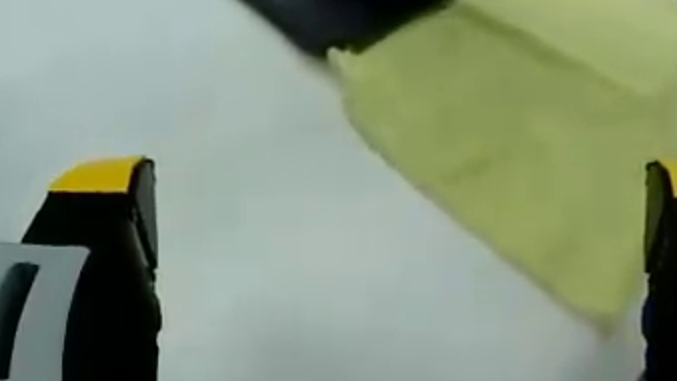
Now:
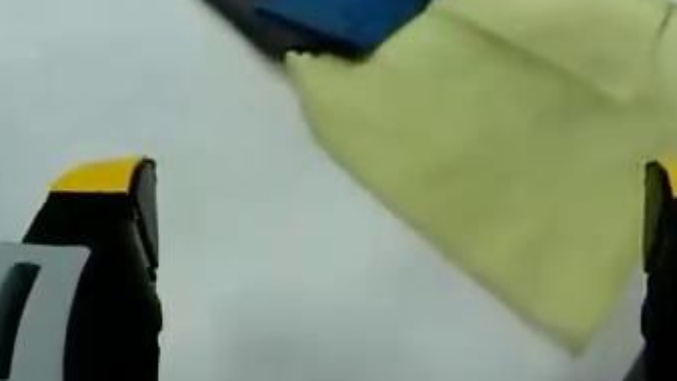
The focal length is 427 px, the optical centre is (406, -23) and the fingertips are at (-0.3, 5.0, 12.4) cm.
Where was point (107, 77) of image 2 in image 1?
[140, 76]
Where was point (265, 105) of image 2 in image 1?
[303, 101]
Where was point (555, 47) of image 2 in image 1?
[580, 46]
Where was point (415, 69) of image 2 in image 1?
[449, 66]
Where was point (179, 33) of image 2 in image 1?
[213, 32]
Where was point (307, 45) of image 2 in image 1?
[345, 42]
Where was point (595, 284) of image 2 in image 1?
[622, 271]
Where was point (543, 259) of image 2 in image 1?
[574, 247]
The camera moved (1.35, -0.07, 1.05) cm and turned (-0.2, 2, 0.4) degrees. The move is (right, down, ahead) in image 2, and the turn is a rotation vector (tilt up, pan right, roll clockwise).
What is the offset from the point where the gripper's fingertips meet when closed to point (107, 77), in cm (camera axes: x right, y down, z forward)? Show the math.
In image 1: (140, 76)
Lens distortion: too large to triangulate
Estimated depth ≈ 22.4 cm
Right of the camera ≈ -19.7 cm
Down from the camera ≈ 6.6 cm
Offset = (right, down, depth) - fingertips = (-19.7, 6.6, 22.4) - (-0.3, 5.0, 12.4) = (-19.4, 1.6, 10.0) cm
Between the fingers? no
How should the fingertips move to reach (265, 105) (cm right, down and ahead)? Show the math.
In image 1: (303, 101)
Lens distortion: too large to triangulate
Estimated depth ≈ 23.5 cm
Right of the camera ≈ -8.4 cm
Down from the camera ≈ 7.6 cm
Offset = (right, down, depth) - fingertips = (-8.4, 7.6, 23.5) - (-0.3, 5.0, 12.4) = (-8.1, 2.6, 11.1) cm
Between the fingers? no
